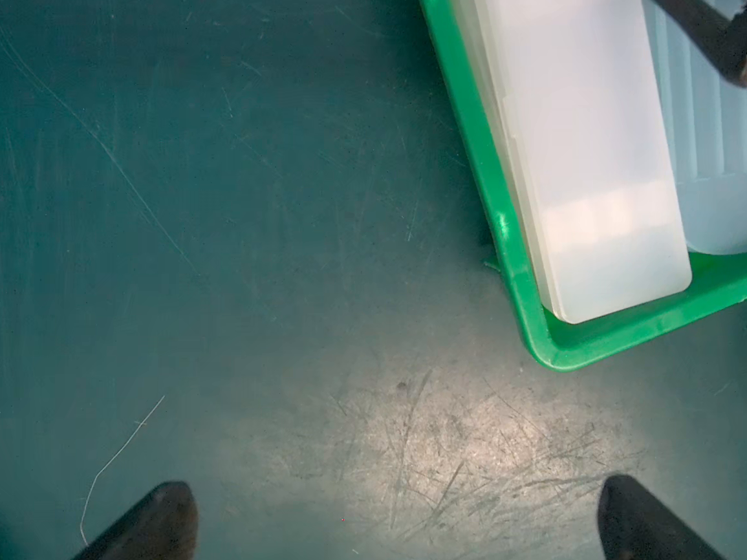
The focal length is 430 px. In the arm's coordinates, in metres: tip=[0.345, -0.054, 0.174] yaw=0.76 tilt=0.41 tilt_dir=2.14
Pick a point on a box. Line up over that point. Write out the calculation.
Box: at (728, 288)
Where the gripper would land: (379, 289)
Offset right in the picture ≈ 0.167 m
Offset up in the picture ≈ 0.010 m
Picture right, in the arm's axes = (cos(yaw), sin(yaw)) = (cos(0.76), sin(0.76)) = (0.725, 0.689)
Picture up, in the arm's axes = (-sin(yaw), cos(yaw)) = (-0.689, 0.725)
Move = offset right · picture right + offset up · picture up = 0.167 · (0.725, 0.689) + 0.010 · (-0.689, 0.725) = (0.114, 0.122) m
New position = tip + move = (0.345, -0.054) + (0.114, 0.122) = (0.459, 0.068) m
Distance to move = √(0.114² + 0.122²) = 0.167 m
Lined up to begin with (within 0.02 m)? 0.167 ≥ 0.02, so no
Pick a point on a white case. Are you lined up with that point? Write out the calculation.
White case: at (573, 88)
Where the gripper would land: (379, 289)
Offset right in the picture ≈ 0.089 m
Offset up in the picture ≈ 0.098 m
Picture right, in the arm's axes = (cos(yaw), sin(yaw)) = (cos(0.76), sin(0.76)) = (0.725, 0.689)
Picture up, in the arm's axes = (-sin(yaw), cos(yaw)) = (-0.689, 0.725)
Move = offset right · picture right + offset up · picture up = 0.089 · (0.725, 0.689) + 0.098 · (-0.689, 0.725) = (-0.003, 0.132) m
New position = tip + move = (0.345, -0.054) + (-0.003, 0.132) = (0.342, 0.078) m
Distance to move = √((-0.003)² + 0.132²) = 0.132 m
Lined up (within 0.02 m)? 0.132 ≥ 0.02, so no
